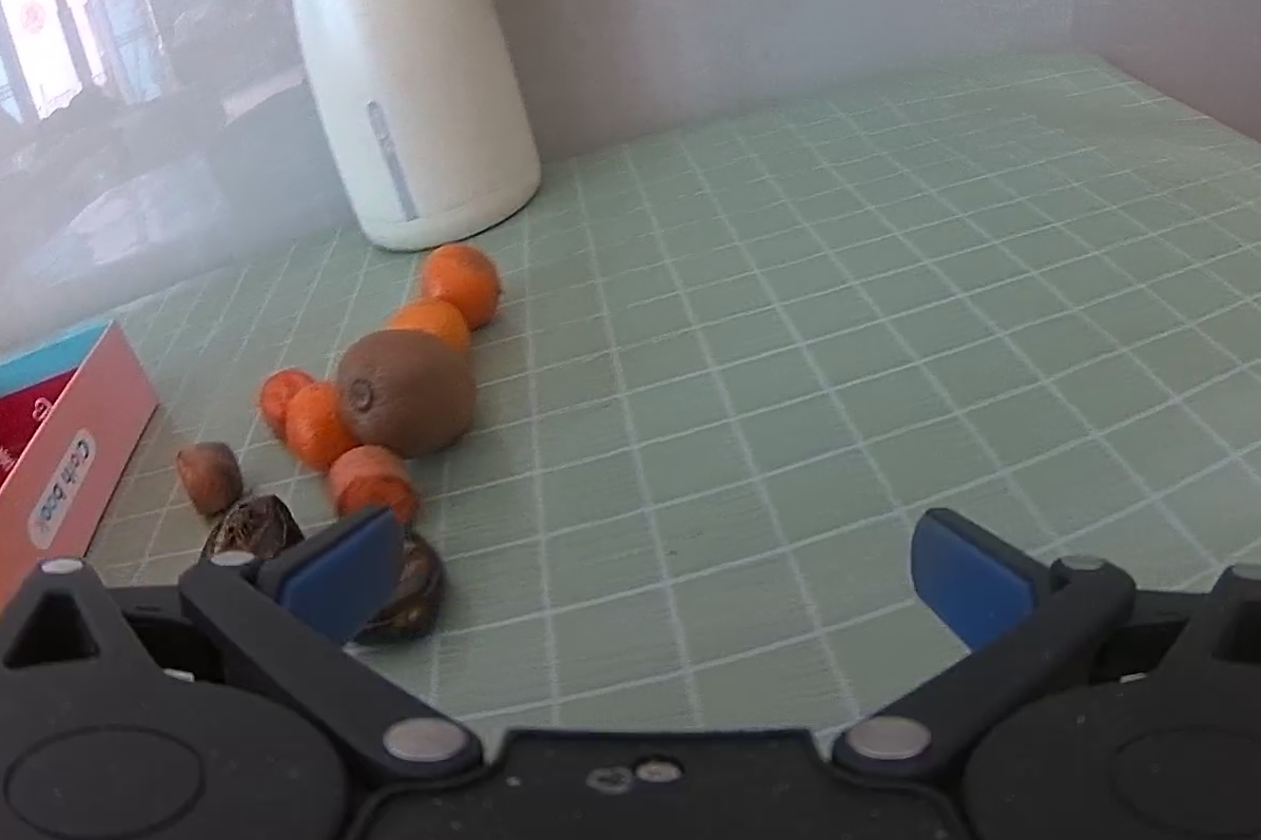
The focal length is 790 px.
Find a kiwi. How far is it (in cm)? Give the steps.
Location: (405, 386)
Endpoints: (406, 330), (406, 456)
Apparent size = 456 - 330 = 126 px
True size ~ 4.6 cm
Depth = focal length * true size / apparent size = 790 * 4.6 / 126 = 28.8 cm
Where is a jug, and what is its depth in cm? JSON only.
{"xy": [405, 53], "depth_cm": 41.9}
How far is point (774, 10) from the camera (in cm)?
55.6
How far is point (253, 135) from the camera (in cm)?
54.5
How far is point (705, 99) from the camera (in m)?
0.58
